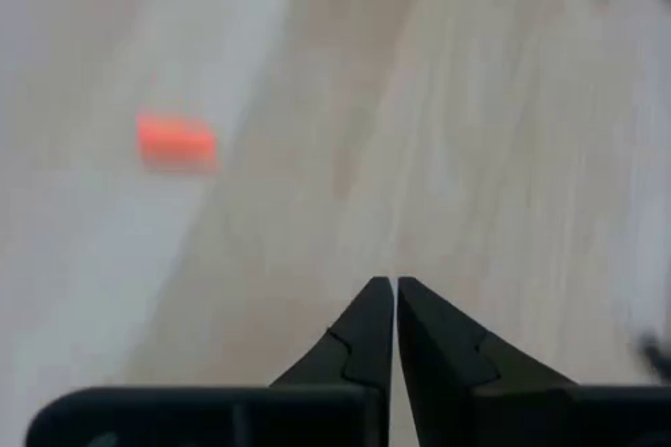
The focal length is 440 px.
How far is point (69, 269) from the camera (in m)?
0.135
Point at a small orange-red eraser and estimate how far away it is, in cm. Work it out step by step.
Pixel: (176, 139)
Endpoints: (138, 140), (218, 147)
Size in pixels = sqrt((218 - 138)**2 + (147 - 140)**2) = 80 px
Physical size ~ 2.6 cm
Depth = focal length * physical size / size in pixels = 440 * 2.6 / 80 = 14.3 cm
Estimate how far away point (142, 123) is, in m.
0.150
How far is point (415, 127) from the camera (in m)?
0.173
